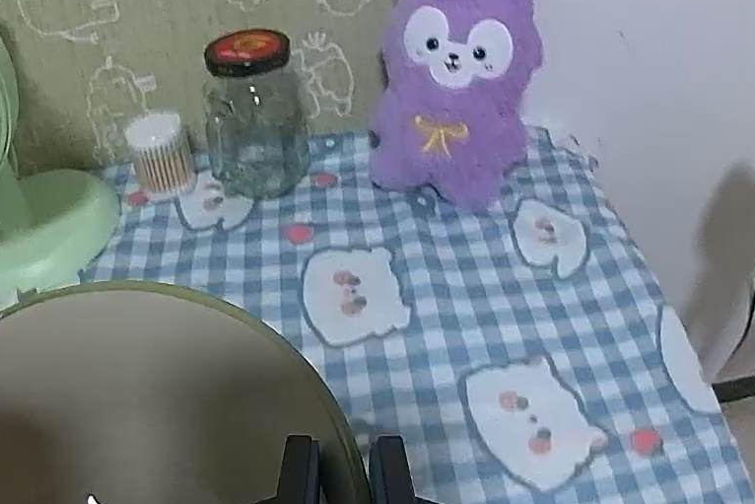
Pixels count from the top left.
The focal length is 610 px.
Check whether the width of the jar is under 20 cm.
[a] Yes [b] No
a
How far is the purple plush at x=461, y=53 away from the jar at x=258, y=147?
[a] 19 cm [b] 37 cm [c] 26 cm
a
What's the distance from my viewpoint to the purple plush?
[a] 75 cm [b] 46 cm [c] 123 cm
b
